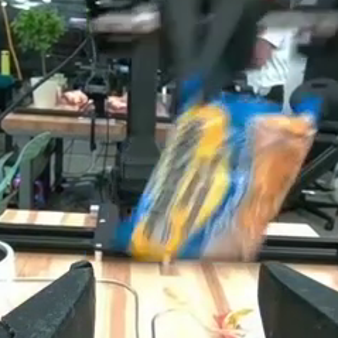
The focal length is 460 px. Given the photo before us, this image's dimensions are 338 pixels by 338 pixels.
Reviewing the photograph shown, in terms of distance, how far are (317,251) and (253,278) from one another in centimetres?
15.9

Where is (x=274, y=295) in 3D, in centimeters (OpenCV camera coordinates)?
(2.2, 2.6, 9.6)

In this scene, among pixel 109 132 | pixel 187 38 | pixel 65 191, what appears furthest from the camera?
pixel 65 191

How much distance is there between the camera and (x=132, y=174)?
0.702 metres

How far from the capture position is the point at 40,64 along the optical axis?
2.373 metres

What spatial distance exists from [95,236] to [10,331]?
0.688 meters

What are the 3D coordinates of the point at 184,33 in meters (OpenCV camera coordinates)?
(0.010, -0.092, 0.321)

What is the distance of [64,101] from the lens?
230.2cm

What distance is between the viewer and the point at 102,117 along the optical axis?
213.0cm

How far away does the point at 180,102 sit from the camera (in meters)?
0.300

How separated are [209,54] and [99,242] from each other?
0.476m

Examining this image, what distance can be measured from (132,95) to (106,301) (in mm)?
305

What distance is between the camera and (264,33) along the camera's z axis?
332 mm

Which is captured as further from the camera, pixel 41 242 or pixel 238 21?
pixel 41 242

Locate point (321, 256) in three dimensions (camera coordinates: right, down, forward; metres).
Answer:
(0.257, 0.150, 0.785)

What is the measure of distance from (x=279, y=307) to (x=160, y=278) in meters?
0.605

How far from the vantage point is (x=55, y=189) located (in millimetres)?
3080

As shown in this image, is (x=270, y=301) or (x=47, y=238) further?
(x=47, y=238)

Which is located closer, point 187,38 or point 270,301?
point 270,301

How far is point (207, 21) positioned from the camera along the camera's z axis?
1.063 ft

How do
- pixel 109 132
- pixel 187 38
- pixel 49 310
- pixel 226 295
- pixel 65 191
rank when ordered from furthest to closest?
pixel 65 191 → pixel 109 132 → pixel 226 295 → pixel 187 38 → pixel 49 310

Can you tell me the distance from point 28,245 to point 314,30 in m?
0.554

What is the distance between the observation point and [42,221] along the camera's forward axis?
83.1 cm
